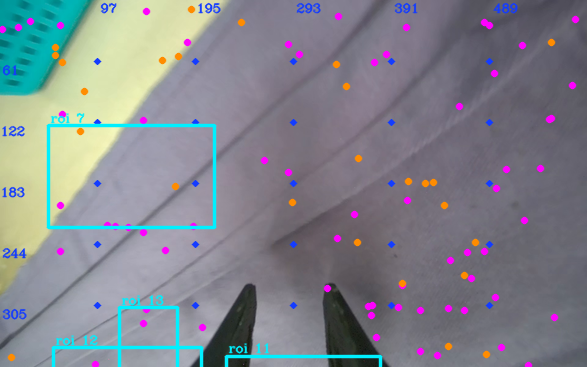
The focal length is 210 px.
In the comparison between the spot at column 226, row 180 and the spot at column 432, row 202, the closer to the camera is the spot at column 432, row 202.
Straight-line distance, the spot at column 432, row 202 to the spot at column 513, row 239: 3.3 cm.
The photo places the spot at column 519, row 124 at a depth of 8.4 cm.
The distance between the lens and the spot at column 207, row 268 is 13.8 cm.
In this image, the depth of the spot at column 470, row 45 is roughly 8.8 cm.
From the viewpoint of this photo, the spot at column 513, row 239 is 8.7 cm away.
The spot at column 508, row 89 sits 8.4 cm from the camera.
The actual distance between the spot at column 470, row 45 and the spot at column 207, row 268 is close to 17.9 cm.
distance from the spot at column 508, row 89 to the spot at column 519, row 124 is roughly 1.4 cm
